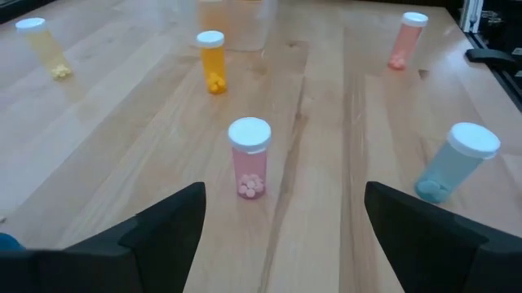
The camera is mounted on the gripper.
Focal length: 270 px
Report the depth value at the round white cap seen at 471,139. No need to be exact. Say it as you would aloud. six inches
